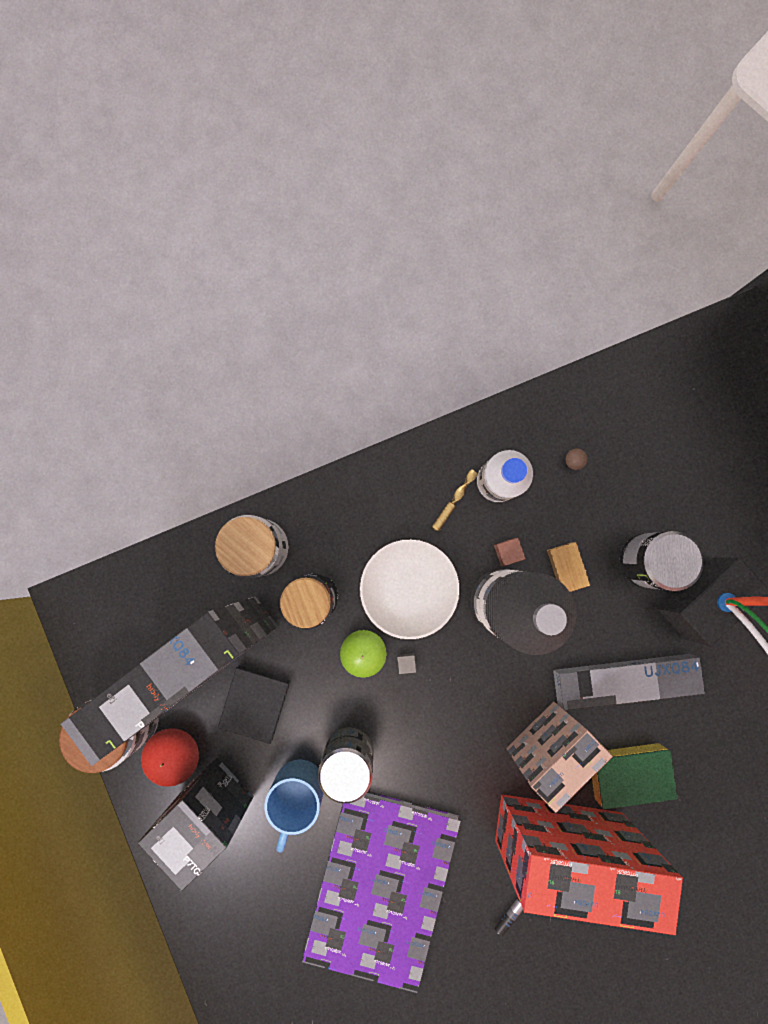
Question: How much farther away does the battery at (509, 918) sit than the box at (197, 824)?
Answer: 0.16 meters

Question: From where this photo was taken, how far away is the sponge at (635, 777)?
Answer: 1.03 meters

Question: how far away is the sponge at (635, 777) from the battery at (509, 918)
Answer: 0.25 meters

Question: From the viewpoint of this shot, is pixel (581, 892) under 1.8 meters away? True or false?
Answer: True

